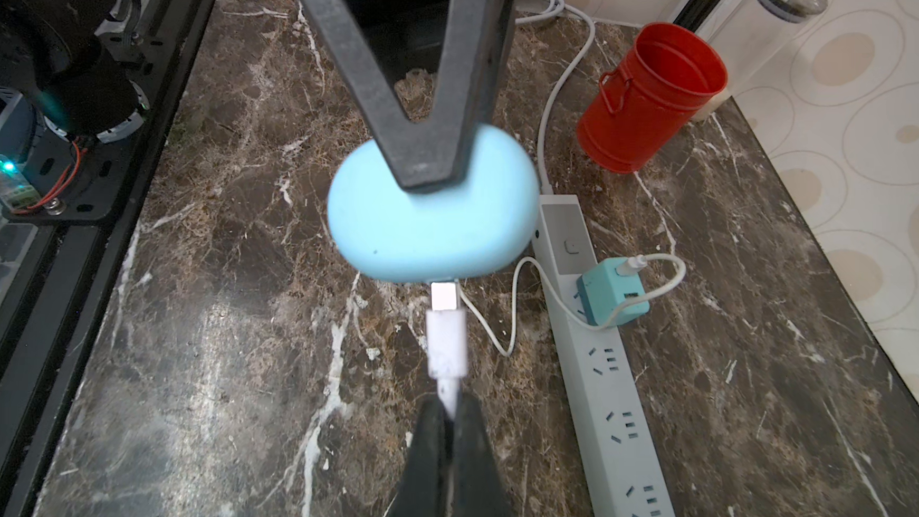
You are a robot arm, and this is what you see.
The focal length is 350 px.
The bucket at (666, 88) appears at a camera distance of 318 millimetres.
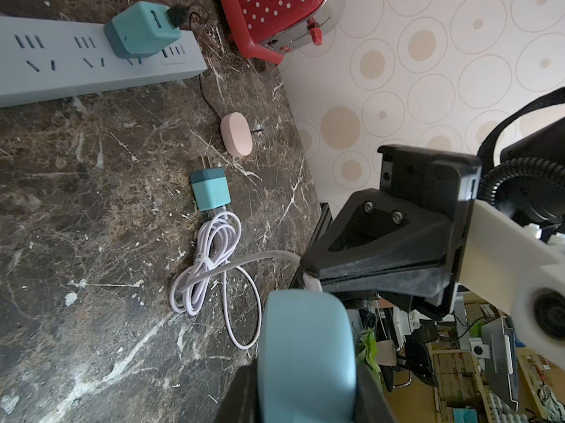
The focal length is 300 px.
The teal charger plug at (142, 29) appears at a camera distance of 239 millimetres.
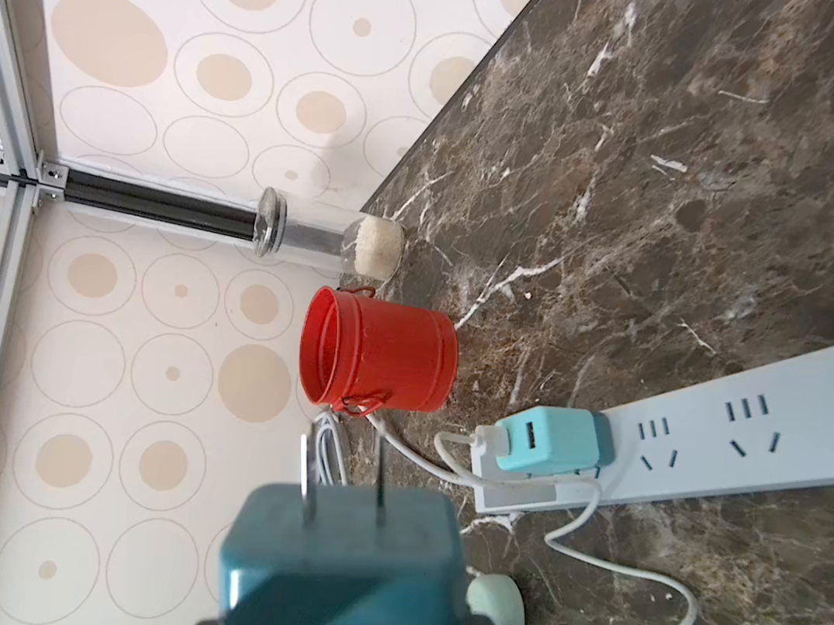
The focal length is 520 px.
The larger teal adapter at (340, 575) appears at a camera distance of 82 millimetres.
